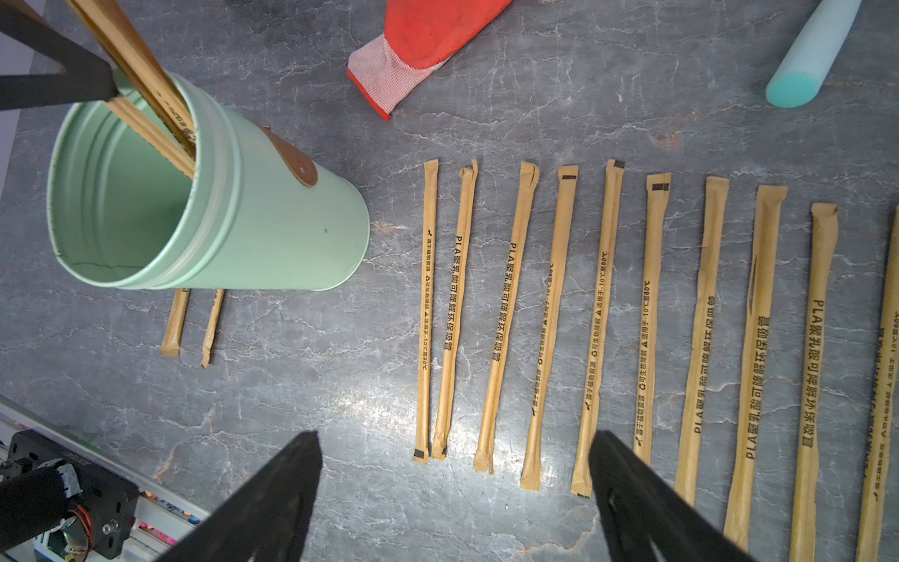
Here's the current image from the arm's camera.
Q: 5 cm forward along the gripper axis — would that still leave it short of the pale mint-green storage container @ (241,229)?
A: Yes
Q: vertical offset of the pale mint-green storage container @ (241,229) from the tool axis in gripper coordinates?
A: Up 3.3 cm
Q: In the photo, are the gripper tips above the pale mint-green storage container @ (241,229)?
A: No
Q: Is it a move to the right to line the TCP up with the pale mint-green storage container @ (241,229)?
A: No
